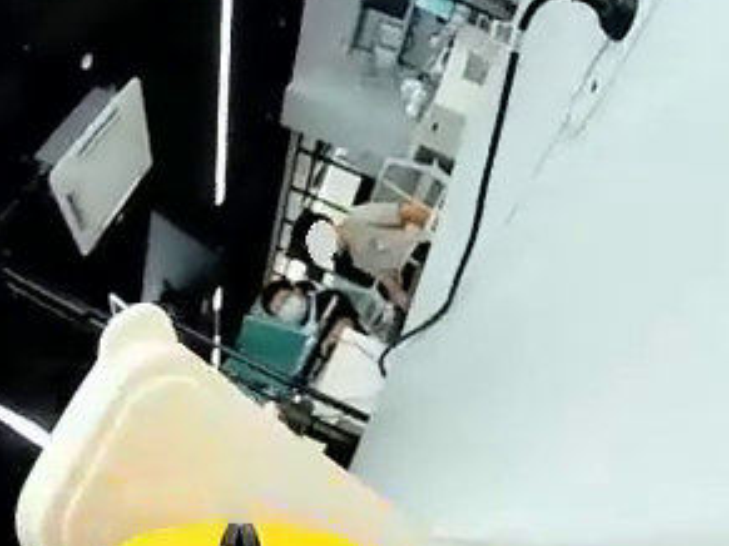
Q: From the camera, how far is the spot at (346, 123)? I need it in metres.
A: 5.756 m
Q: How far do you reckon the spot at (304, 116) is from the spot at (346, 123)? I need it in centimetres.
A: 51.3 cm
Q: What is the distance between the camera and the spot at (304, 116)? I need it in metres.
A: 5.847 m
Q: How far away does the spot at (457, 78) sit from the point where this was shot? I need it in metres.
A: 3.499 m
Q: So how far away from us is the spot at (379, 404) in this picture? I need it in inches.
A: 24.2 in
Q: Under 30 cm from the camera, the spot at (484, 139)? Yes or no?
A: no
